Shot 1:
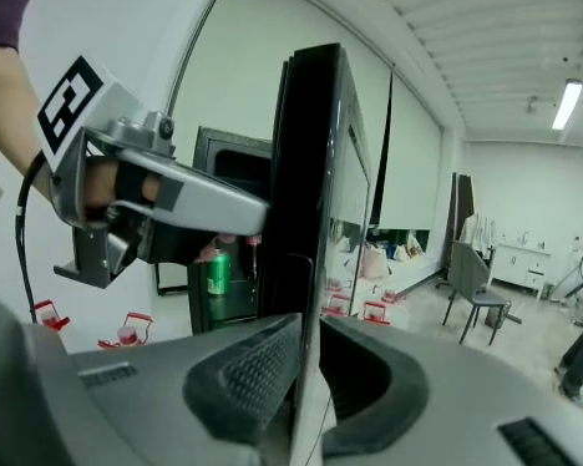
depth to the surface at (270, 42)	86 cm
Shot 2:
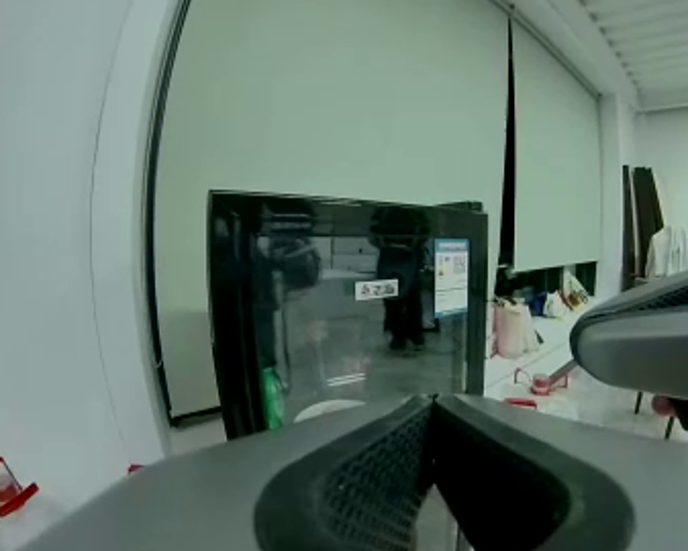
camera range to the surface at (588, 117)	223 cm
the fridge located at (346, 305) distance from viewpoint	39 cm
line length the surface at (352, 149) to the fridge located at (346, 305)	95 cm
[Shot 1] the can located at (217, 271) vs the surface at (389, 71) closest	the can located at (217, 271)
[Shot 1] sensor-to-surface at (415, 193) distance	222 cm
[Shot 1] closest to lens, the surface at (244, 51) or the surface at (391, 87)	the surface at (244, 51)
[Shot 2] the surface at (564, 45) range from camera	171 cm
